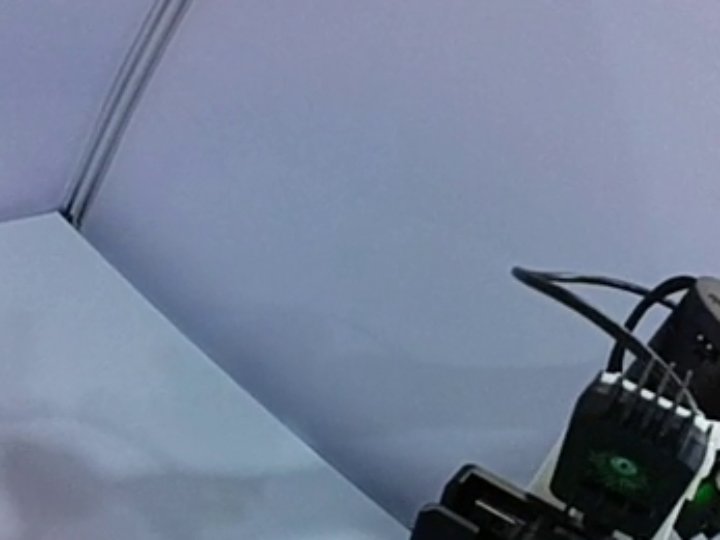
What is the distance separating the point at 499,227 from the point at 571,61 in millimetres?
195

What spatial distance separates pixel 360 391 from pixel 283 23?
0.451 m

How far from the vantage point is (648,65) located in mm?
660

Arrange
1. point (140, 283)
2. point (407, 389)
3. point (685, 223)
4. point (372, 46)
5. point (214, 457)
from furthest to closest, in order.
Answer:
1. point (140, 283)
2. point (407, 389)
3. point (372, 46)
4. point (214, 457)
5. point (685, 223)

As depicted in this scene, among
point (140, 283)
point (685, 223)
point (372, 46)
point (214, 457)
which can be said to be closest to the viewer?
point (685, 223)

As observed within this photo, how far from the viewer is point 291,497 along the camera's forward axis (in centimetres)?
73.2

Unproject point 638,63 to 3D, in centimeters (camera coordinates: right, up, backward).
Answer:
(27.8, 21.7, -66.4)

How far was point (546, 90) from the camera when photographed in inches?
27.80

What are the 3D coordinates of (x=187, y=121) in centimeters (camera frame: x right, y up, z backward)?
(-22.3, 19.1, -88.3)

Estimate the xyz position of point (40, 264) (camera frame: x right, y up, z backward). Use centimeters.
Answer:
(-39.0, 1.2, -80.6)

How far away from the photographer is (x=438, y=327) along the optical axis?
2.609 ft

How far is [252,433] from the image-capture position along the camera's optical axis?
2.577 feet

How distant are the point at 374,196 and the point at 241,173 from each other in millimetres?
178

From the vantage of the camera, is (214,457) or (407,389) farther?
(407,389)

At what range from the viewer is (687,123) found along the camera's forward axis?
2.147 ft

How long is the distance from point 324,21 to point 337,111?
0.107 metres

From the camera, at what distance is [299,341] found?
86.7 cm

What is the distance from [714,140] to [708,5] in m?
0.142

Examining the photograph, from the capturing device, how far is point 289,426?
0.895m

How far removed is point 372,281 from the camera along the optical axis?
817 millimetres

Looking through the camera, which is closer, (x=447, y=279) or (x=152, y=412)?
(x=152, y=412)

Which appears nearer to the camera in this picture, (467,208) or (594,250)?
(594,250)

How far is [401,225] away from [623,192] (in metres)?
0.247
